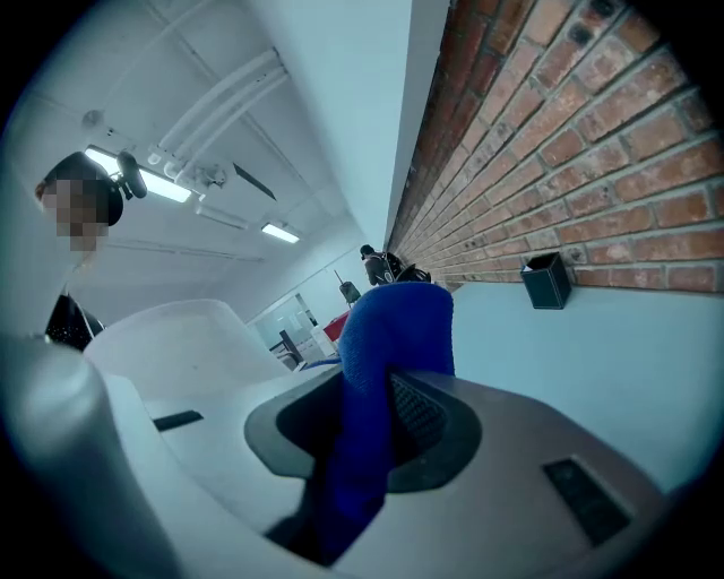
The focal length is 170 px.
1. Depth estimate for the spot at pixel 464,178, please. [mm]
509 mm.
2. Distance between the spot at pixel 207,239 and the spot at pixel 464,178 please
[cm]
400.4 cm.
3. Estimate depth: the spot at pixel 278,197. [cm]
280.0 cm.
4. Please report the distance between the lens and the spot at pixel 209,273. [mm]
3494 mm.
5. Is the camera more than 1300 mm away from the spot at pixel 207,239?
Yes.
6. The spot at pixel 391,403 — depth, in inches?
3.5 in.
